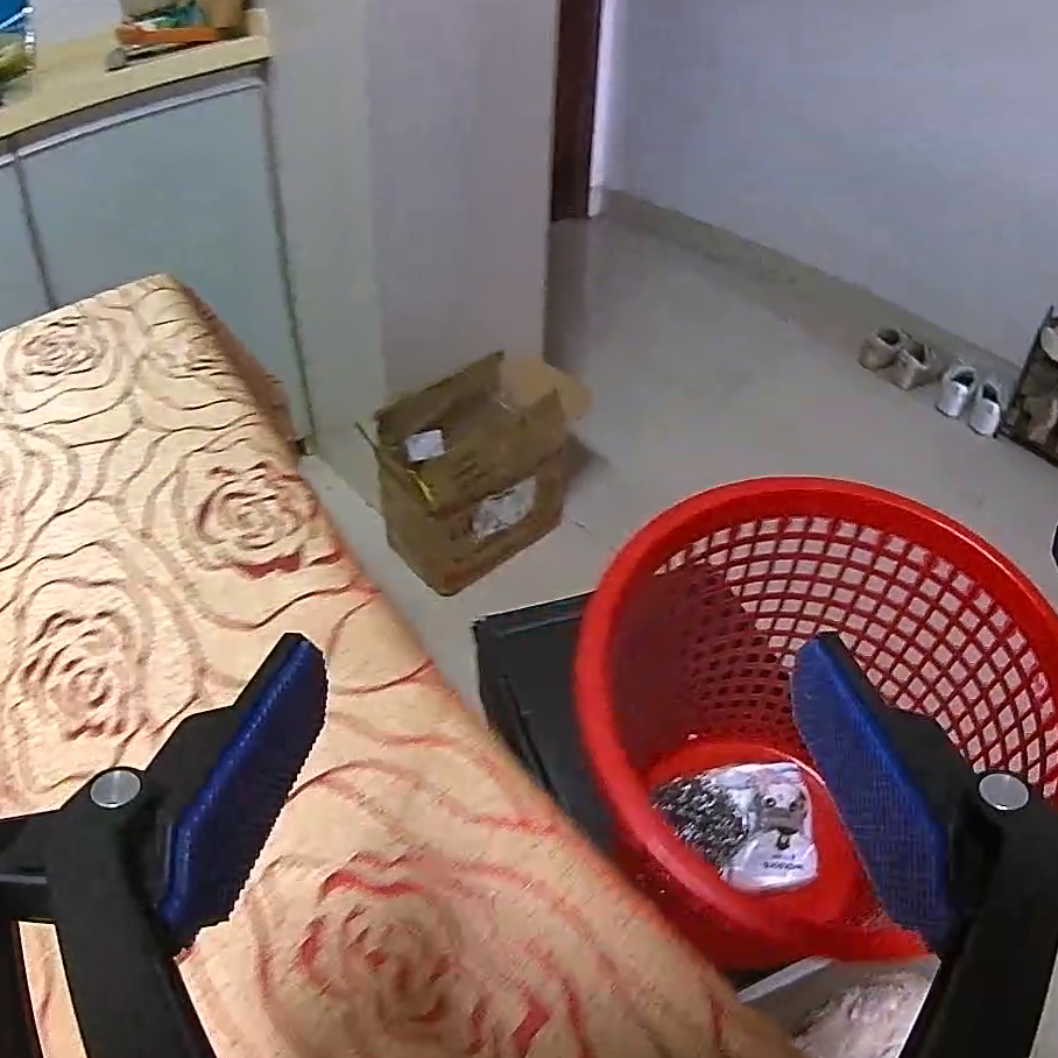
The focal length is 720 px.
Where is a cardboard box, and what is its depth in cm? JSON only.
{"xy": [467, 470], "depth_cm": 100.6}
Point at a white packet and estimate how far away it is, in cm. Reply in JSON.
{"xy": [771, 834], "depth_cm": 31.8}
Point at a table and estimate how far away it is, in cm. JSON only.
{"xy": [87, 505], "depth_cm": 26.5}
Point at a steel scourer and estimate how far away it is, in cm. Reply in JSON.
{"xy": [691, 809], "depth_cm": 32.4}
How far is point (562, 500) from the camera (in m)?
1.198
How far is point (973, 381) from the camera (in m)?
1.545
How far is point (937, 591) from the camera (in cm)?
29.9
